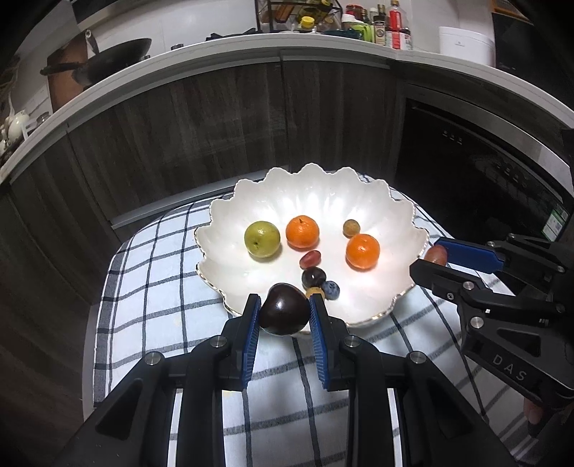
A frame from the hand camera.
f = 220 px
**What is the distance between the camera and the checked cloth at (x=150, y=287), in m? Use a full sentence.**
Measured from the camera, the checked cloth at (x=150, y=287) is 0.277 meters away.

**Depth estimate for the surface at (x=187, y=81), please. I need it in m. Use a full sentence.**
The estimated depth of the surface at (x=187, y=81) from the camera is 0.374 meters.

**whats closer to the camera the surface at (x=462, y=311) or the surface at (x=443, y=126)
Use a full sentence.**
In this photo, of the surface at (x=462, y=311) and the surface at (x=443, y=126), the one closer to the camera is the surface at (x=462, y=311).

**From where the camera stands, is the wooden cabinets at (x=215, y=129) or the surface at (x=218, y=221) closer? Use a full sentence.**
In the depth comparison of the wooden cabinets at (x=215, y=129) and the surface at (x=218, y=221), the closer one is the surface at (x=218, y=221).

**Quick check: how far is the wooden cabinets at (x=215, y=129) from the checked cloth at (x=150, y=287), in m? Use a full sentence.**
The checked cloth at (x=150, y=287) lies at a distance from the wooden cabinets at (x=215, y=129) of about 0.412 meters.

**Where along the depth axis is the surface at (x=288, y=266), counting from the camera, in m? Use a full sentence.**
The distance from the camera to the surface at (x=288, y=266) is 0.290 meters.

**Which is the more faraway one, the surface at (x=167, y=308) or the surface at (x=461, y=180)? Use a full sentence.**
Depth comparison of the surface at (x=167, y=308) and the surface at (x=461, y=180): the farther is the surface at (x=461, y=180).

